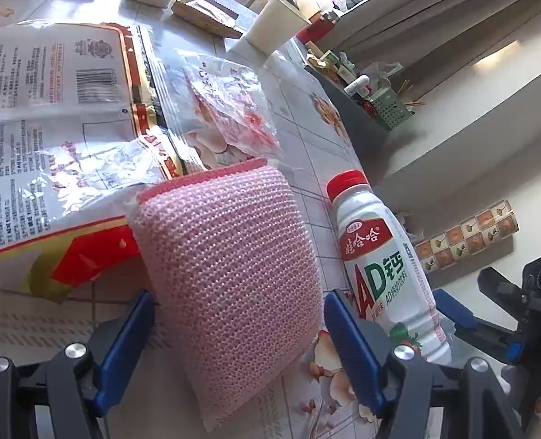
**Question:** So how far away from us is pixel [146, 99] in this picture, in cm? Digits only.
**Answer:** 15.0

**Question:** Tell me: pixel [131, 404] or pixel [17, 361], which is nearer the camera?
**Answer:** pixel [17, 361]

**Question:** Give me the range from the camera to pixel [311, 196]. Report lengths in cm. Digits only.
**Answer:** 25.3

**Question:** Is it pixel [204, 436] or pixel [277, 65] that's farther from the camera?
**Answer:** pixel [277, 65]

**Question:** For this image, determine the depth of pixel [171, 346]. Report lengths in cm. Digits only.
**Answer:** 11.2

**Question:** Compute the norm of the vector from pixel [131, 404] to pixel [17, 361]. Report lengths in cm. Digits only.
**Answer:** 4.9

